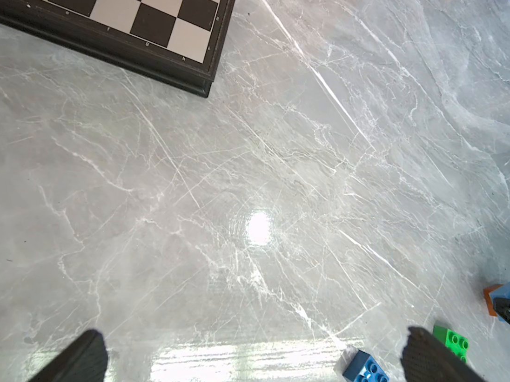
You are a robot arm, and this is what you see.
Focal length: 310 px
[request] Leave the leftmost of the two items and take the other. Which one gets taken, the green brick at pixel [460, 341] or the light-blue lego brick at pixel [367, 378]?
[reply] the green brick
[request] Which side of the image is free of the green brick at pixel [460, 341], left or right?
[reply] left
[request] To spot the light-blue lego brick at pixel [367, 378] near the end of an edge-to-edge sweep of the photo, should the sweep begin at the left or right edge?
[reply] left
